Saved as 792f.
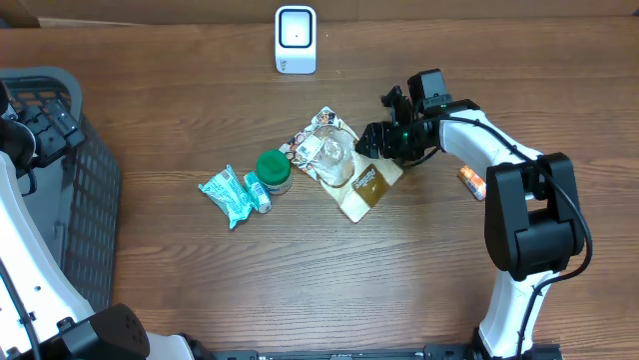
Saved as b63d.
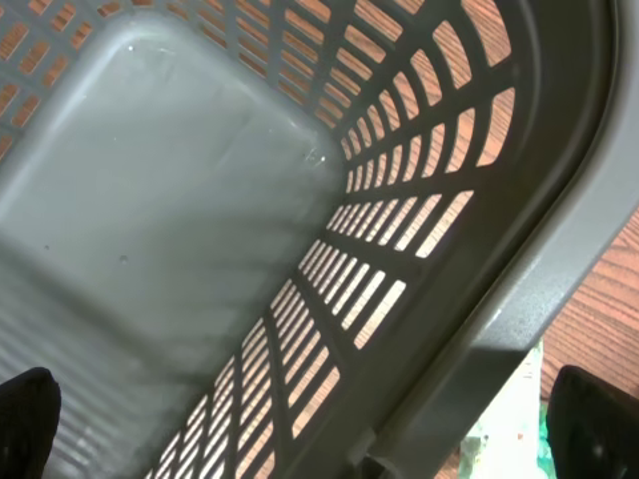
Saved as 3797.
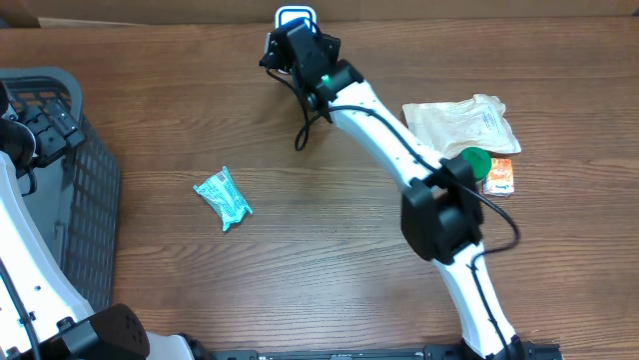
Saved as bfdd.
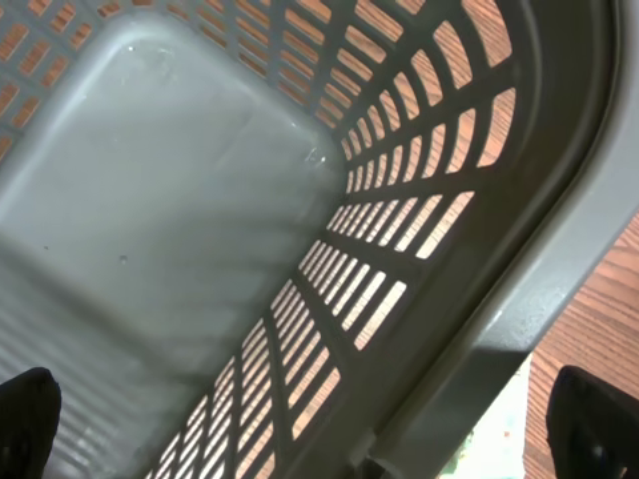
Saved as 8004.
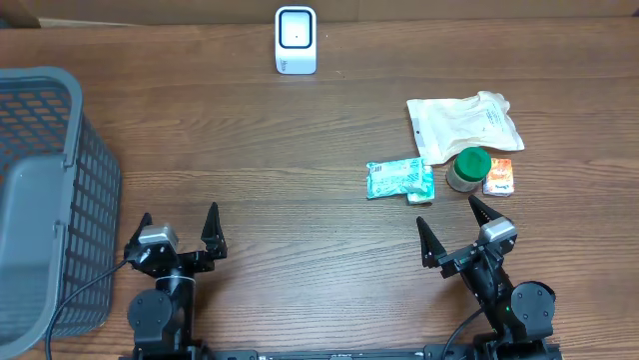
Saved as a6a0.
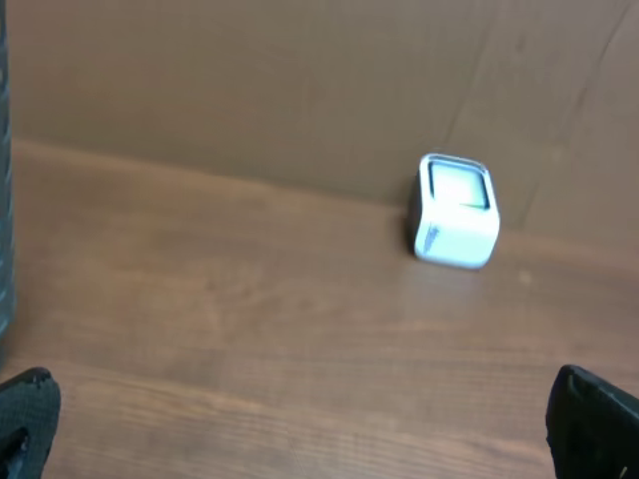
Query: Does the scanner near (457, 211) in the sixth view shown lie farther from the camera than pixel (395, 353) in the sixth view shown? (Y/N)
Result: Y.
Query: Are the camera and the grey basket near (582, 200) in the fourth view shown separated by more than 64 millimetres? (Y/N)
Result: Y.
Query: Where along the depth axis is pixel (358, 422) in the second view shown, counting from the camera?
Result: 109 millimetres.
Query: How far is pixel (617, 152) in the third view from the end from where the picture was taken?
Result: 102 millimetres.
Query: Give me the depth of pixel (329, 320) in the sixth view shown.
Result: 387 millimetres.
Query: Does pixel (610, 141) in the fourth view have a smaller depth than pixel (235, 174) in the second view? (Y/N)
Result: Y.
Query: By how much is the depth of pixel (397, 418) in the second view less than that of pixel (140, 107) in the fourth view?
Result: 233 millimetres.
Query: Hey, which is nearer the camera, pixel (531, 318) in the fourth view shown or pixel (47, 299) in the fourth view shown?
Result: Pixel (531, 318) in the fourth view shown.
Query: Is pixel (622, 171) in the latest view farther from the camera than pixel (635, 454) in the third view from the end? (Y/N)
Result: Y.
